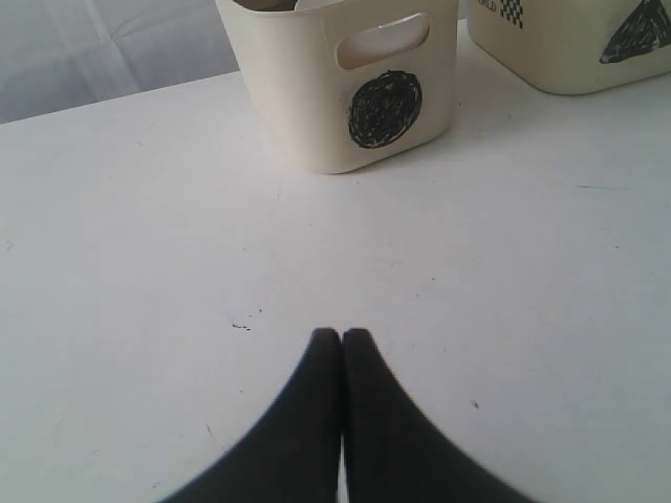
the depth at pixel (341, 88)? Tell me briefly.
It's 403 mm away.
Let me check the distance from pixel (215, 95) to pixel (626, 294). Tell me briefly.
Just about 518 mm.
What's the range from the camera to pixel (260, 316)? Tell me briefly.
Estimated at 347 mm.
